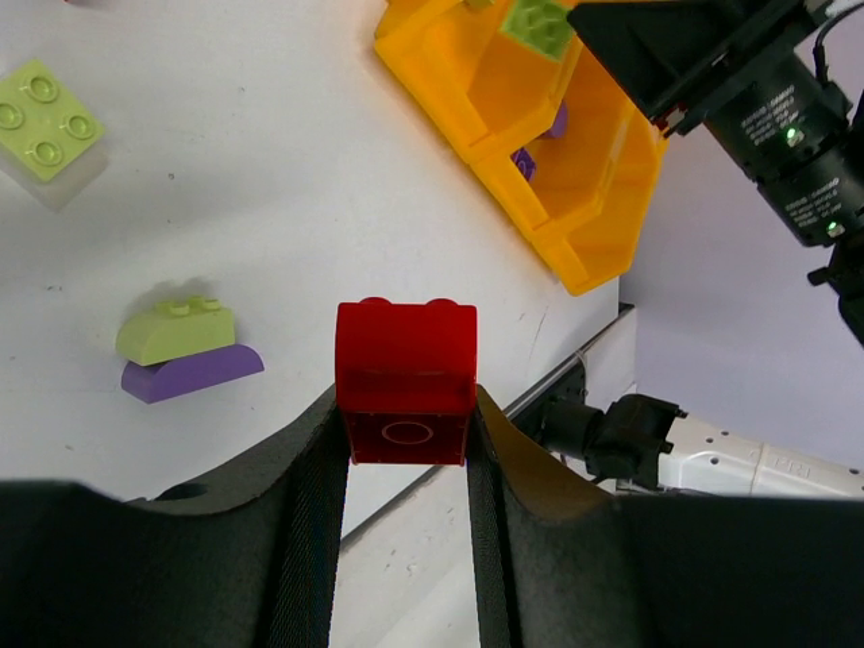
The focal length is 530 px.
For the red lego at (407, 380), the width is 3cm.
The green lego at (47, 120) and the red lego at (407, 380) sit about 18cm from each other.
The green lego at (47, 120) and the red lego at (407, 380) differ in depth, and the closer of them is the red lego.
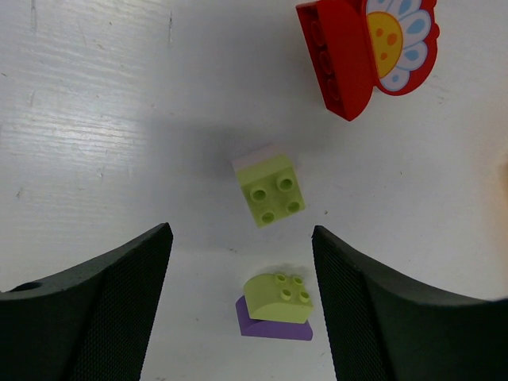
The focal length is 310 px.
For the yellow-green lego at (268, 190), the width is 3cm.
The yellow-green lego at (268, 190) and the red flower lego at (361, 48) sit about 9cm from each other.
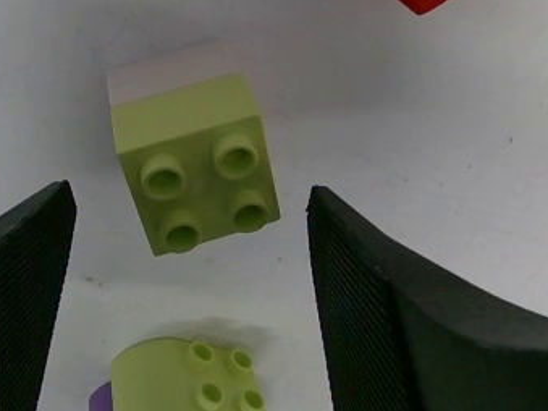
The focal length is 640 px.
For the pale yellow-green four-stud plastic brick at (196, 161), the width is 3cm.
